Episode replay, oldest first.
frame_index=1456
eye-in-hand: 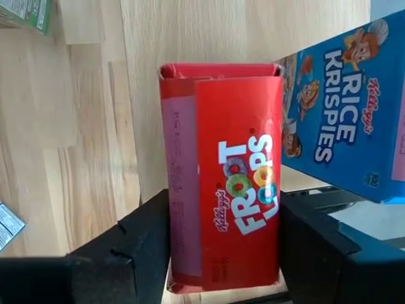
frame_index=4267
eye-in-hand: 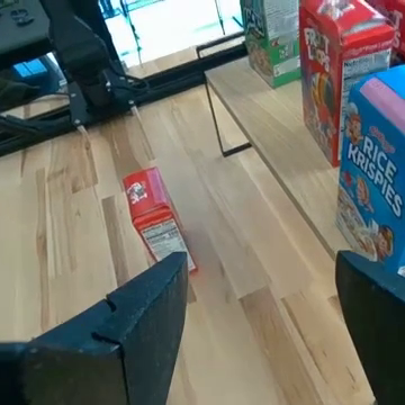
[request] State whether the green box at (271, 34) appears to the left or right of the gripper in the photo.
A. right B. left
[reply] A
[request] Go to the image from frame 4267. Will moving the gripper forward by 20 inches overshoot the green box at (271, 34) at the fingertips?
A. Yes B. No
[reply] A
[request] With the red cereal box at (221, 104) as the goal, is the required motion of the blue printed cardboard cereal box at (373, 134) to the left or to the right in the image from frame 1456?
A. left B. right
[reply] A
